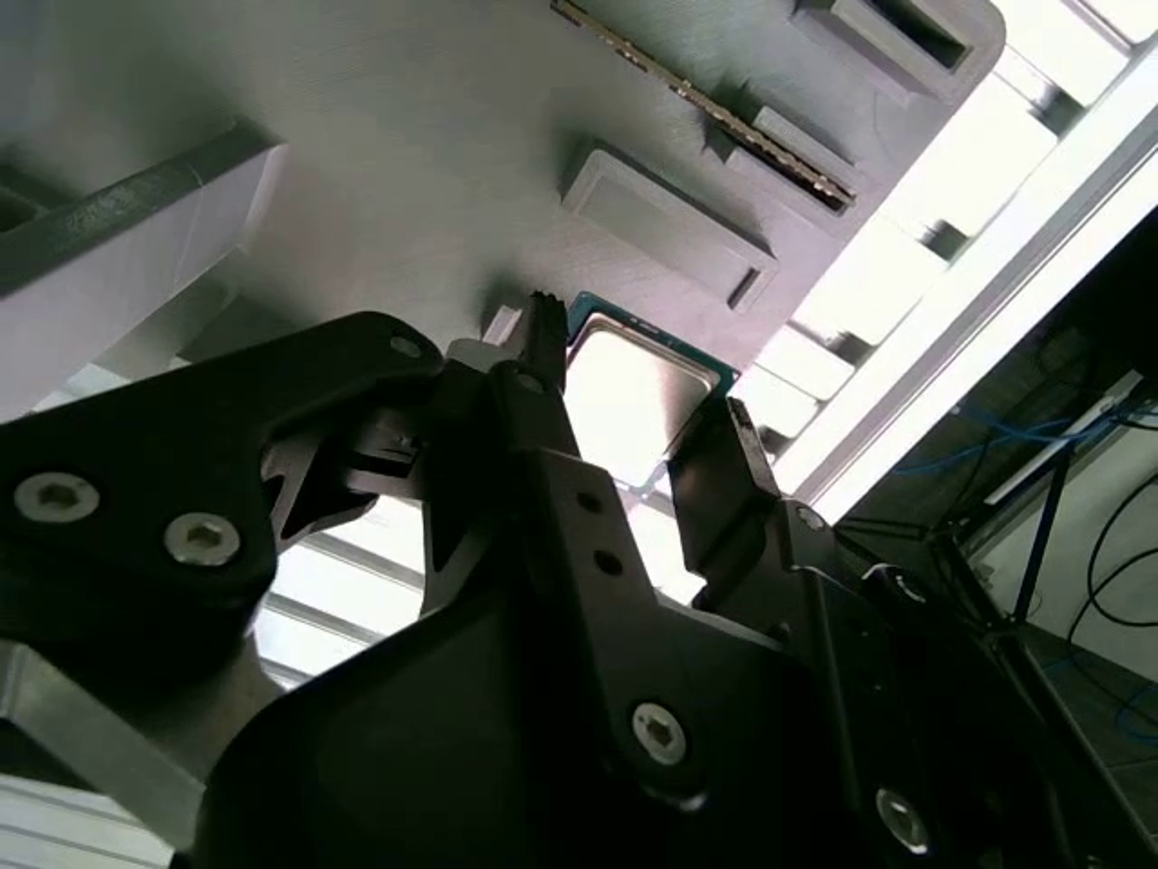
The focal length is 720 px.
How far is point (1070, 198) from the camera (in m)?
0.197
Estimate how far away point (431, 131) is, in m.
0.181
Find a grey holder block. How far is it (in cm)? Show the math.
Location: (612, 194)
Edges: (579, 174), (765, 288)
Span in the image = sqrt((765 - 579)**2 + (288 - 174)**2) = 218 px
Physical span ~ 5.7 cm
Depth = focal length * physical span / span in the image = 720 * 5.7 / 218 = 18.8 cm
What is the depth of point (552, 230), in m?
0.195
